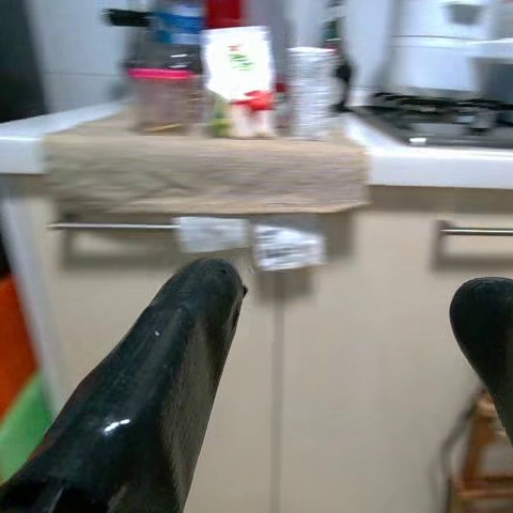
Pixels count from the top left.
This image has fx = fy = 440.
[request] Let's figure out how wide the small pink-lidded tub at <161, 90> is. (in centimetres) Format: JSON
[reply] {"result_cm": 5.4}
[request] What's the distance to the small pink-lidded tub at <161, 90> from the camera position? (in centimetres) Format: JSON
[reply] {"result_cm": 43.8}
